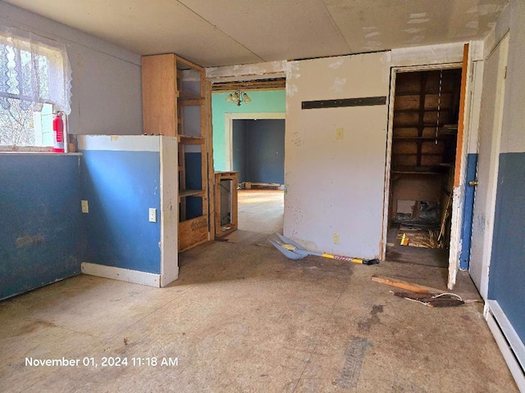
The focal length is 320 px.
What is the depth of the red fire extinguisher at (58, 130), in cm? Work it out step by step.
Edges: (58, 112), (58, 152)
True size: about 37.0 cm
Size in pixels = 152 - 112 = 40 px
Depth = focal length * true size / size in pixels = 320 * 37.0 / 40 = 296.0 cm
